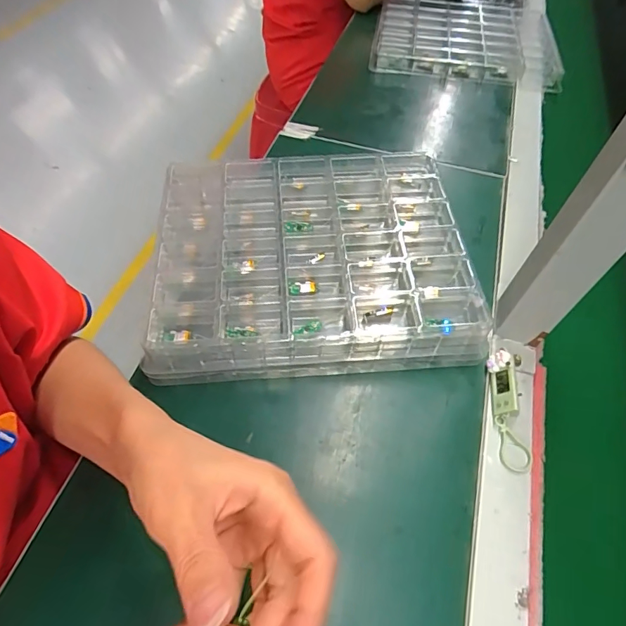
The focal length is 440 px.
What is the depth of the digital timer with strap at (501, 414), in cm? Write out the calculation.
Edge pixels: (502, 348), (516, 473)
Actual size ≈ 10.7 cm
Apparent size = √((516 − 502)² + (473 − 348)²) = 126 px
Depth = focal length × actual size / apparent size = 440 × 10.7 / 126 = 37.4 cm
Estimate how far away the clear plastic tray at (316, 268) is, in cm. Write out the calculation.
Edge pixels: (145, 332), (490, 312)
Actual size ≈ 34.8 cm
Apparent size = √((490 − 145)² + (332 − 312)²) = 346 px
Depth = focal length × actual size / apparent size = 440 × 34.8 / 346 = 44.3 cm
